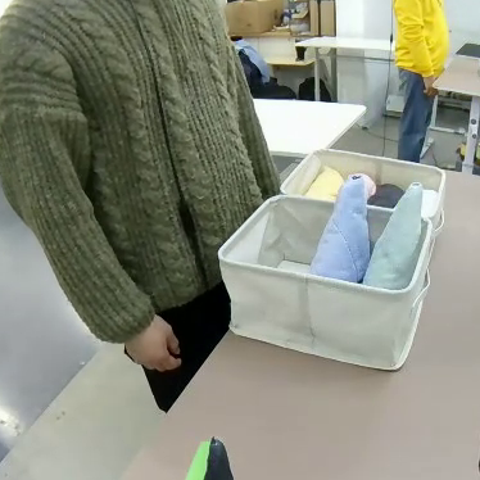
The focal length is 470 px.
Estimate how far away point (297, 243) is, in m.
0.836
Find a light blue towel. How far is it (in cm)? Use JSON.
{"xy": [343, 252], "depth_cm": 66.4}
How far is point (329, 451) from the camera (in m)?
0.560
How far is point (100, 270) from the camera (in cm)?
55.8
